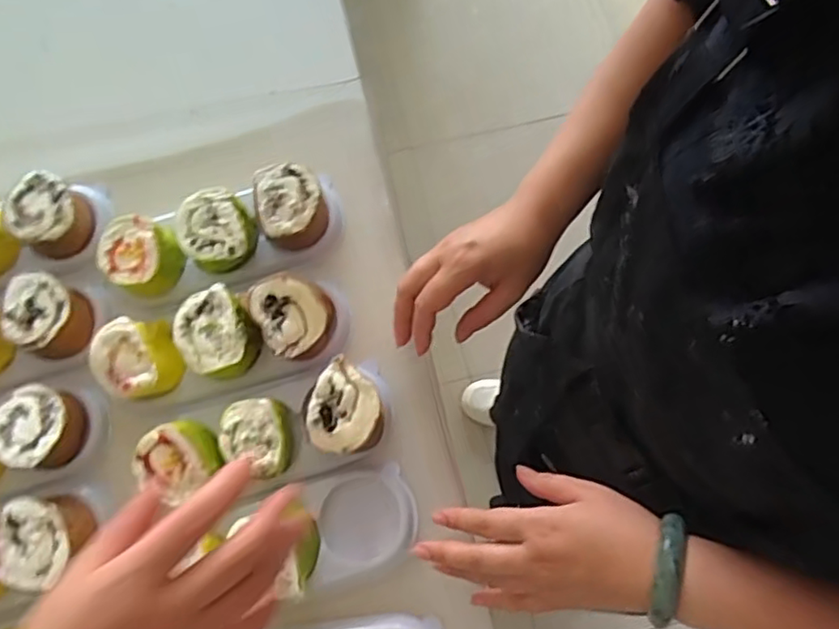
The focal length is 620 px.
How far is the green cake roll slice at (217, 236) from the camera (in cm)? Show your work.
Endpoints: (216, 187), (216, 274)
Physical span ≈ 7.2 cm
Span in the image = 274 - 187 = 87 px
Distance = focal length · physical span / span in the image = 620 · 7.2 / 87 = 51.3 cm
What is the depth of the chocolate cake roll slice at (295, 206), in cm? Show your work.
Endpoints: (291, 163), (291, 251)
Physical span ≈ 7.5 cm
Span in the image = 251 - 163 = 88 px
Distance = focal length · physical span / span in the image = 620 · 7.5 / 88 = 52.8 cm
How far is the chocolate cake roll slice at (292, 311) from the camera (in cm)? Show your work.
Endpoints: (248, 312), (336, 312)
Physical span ≈ 7.0 cm
Span in the image = 336 - 248 = 88 px
Distance = focal length · physical span / span in the image = 620 · 7.0 / 88 = 49.3 cm
